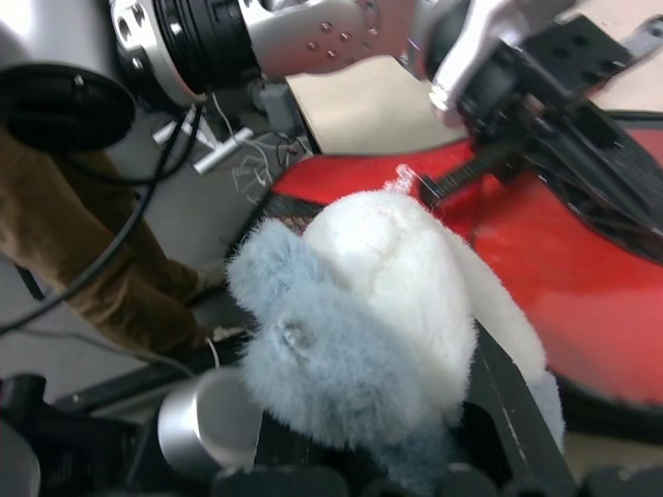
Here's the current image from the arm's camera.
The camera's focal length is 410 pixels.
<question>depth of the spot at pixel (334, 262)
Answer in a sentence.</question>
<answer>I'd say 6.8 centimetres.</answer>
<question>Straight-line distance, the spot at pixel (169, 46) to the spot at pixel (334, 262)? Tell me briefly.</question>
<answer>Roughly 17.8 centimetres in a straight line.</answer>
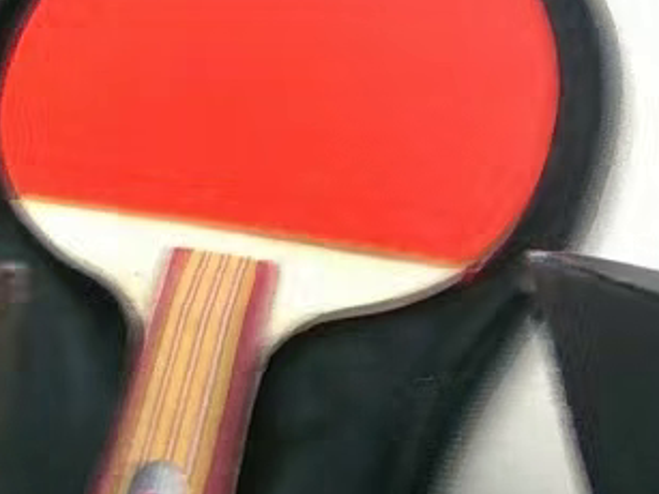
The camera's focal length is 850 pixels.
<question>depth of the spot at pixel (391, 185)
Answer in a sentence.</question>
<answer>I'd say 20.8 centimetres.</answer>
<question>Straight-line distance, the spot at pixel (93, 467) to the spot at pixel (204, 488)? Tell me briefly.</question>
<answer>Roughly 2.4 centimetres in a straight line.</answer>
